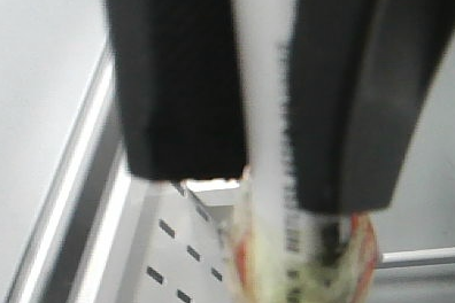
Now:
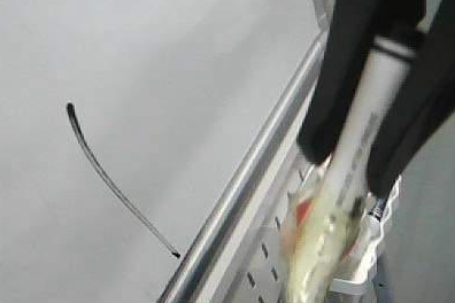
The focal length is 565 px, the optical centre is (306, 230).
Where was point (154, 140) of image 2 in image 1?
out of view
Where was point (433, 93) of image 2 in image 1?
moved
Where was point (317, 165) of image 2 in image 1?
moved
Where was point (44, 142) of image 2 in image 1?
out of view
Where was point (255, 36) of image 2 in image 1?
out of view
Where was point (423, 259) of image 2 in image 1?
hidden
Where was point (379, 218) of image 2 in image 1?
hidden
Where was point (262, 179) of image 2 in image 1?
hidden
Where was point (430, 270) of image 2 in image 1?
hidden
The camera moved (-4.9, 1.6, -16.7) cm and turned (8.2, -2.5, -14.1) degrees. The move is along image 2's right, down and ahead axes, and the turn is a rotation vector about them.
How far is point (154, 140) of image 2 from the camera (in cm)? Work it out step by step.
Same point in image 1: out of view, so can't triangulate
Estimated depth ≈ 40.9 cm
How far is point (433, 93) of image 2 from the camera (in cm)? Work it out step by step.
Same point in image 1: it moved, so can't triangulate
Estimated depth ≈ 15.3 cm
